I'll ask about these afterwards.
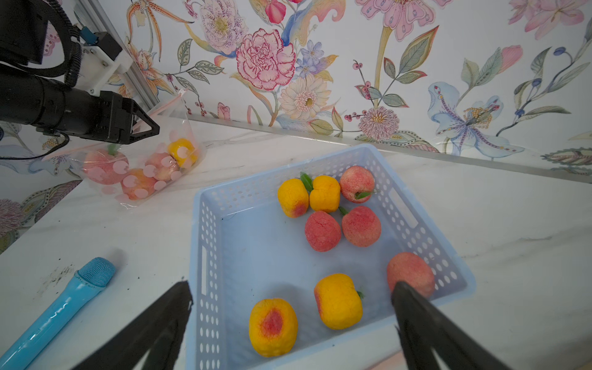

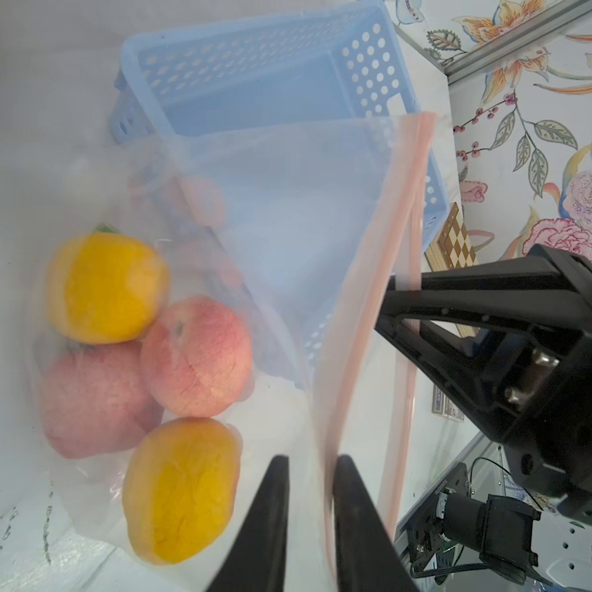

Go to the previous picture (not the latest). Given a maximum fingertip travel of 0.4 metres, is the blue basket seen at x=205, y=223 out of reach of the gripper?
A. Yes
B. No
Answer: B
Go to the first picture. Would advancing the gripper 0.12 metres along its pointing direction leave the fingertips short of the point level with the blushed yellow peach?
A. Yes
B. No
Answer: B
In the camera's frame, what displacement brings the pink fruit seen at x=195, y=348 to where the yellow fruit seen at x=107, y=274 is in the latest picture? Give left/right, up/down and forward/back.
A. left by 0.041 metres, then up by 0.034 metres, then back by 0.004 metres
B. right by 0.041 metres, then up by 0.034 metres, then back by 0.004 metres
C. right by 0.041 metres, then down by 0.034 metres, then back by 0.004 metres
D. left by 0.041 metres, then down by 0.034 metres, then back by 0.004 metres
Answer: A
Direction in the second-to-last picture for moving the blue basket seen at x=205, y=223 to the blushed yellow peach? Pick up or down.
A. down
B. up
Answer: A
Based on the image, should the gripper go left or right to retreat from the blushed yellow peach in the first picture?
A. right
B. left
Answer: A
